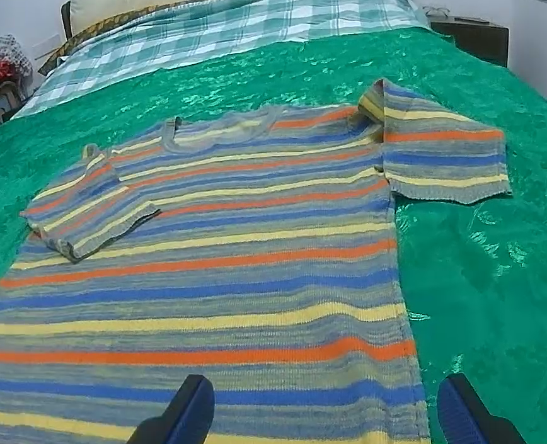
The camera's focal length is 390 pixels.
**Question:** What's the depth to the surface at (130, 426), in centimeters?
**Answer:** 18.8 cm.

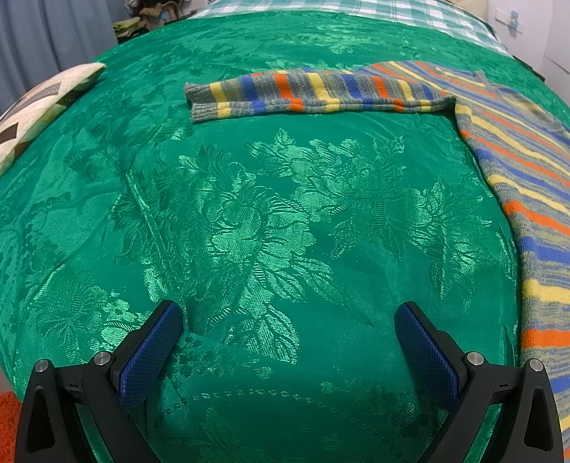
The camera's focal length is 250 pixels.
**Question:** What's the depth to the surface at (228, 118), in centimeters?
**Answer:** 17.7 cm.

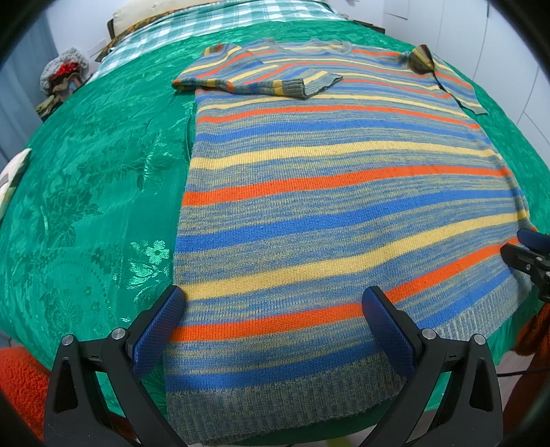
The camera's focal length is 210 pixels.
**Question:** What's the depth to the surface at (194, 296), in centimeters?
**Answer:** 9.6 cm.

